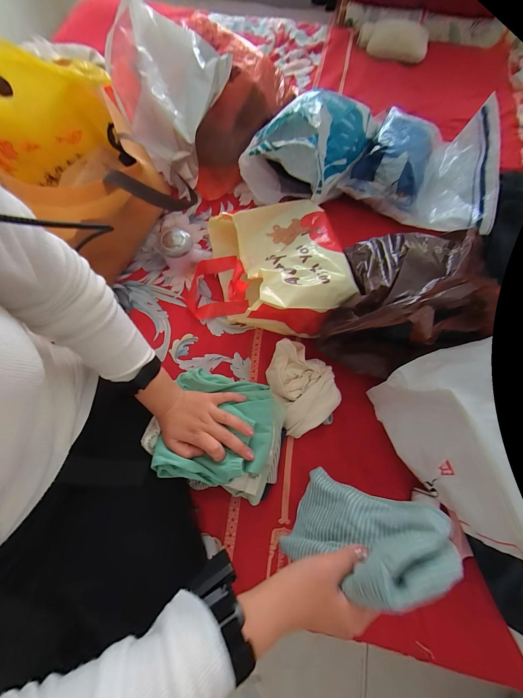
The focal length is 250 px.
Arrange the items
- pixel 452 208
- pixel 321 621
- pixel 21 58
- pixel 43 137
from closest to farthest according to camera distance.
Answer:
pixel 321 621, pixel 21 58, pixel 43 137, pixel 452 208

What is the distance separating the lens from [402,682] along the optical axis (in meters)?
0.783

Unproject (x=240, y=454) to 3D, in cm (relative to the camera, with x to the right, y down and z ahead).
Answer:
(-3.1, 16.0, 38.4)

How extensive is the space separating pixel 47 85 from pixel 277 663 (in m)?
1.421

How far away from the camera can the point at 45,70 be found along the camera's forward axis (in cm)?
37.8

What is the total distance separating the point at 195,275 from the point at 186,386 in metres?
0.278

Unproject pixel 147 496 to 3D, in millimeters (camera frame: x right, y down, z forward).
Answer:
(-181, 235, 406)

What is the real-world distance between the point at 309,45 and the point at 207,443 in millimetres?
1340

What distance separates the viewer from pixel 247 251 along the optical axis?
56.3 centimetres

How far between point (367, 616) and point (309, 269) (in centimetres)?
46.7

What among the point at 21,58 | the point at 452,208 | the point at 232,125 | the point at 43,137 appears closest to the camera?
the point at 21,58

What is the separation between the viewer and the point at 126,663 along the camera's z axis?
0.733 feet

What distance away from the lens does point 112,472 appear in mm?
359

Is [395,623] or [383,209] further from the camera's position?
[383,209]

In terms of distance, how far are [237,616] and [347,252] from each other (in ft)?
1.820

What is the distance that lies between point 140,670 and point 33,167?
80.8 centimetres

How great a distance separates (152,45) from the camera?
0.559 metres

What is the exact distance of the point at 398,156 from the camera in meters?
0.556

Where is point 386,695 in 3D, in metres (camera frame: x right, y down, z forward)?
(0.370, 1.023, 0.764)

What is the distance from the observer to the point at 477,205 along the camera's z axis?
54.8cm

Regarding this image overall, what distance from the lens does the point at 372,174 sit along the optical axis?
0.591 metres

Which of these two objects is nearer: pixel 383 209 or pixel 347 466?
pixel 347 466
